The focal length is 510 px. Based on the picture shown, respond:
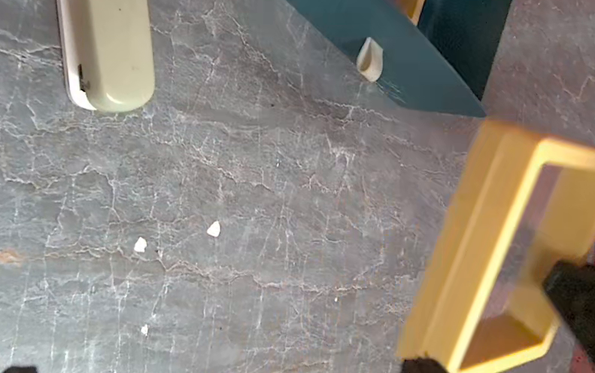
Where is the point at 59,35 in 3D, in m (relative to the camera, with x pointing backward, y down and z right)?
(-0.218, -0.066, -0.112)

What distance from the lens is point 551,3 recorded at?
582 mm

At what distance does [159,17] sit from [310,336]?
231 millimetres

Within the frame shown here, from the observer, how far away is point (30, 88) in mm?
214

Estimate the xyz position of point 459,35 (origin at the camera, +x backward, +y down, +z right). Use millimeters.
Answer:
(-405, -112, 123)

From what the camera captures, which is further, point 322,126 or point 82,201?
point 322,126

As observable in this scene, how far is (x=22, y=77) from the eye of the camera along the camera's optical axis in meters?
0.21

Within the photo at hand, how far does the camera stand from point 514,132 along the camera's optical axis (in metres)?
0.18

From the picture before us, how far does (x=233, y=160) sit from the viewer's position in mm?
305

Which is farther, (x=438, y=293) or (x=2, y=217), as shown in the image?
(x=2, y=217)

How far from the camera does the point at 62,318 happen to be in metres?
0.24

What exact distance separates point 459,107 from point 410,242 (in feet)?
0.40

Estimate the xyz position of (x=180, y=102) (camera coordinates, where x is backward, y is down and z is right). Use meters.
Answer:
(-0.272, -0.044, -0.066)

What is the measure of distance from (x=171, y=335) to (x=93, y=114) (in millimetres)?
127

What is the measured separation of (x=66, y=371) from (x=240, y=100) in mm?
163

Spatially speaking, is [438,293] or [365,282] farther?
[365,282]

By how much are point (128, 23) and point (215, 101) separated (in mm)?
93

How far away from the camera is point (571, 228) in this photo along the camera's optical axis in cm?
24.3

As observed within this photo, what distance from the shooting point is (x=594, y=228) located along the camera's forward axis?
0.24 m

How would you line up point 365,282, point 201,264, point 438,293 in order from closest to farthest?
1. point 438,293
2. point 201,264
3. point 365,282

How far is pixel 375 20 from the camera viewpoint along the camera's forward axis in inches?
11.84

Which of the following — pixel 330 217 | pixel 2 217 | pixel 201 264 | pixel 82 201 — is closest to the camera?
pixel 2 217

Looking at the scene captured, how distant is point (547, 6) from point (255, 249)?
1.457 ft
